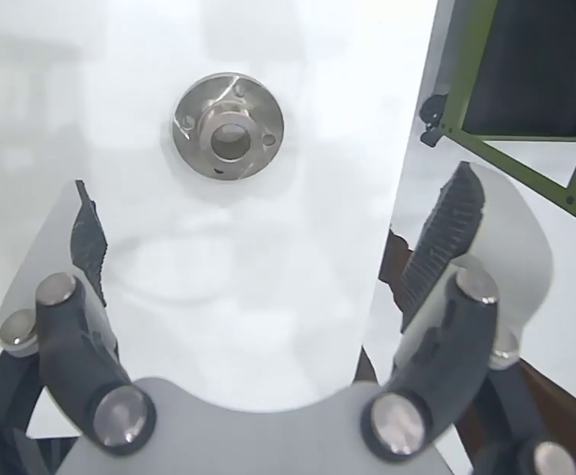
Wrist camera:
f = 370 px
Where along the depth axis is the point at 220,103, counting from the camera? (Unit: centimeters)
Looks like 15.9 centimeters.
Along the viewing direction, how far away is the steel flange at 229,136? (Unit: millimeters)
168 millimeters or so.
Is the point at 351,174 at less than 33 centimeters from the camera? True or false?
True.
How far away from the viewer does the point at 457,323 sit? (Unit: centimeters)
Somewhere near 7.9 centimeters.
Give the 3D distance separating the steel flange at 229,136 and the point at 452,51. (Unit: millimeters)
Straight line: 823 millimeters.
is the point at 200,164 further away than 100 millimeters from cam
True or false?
True.
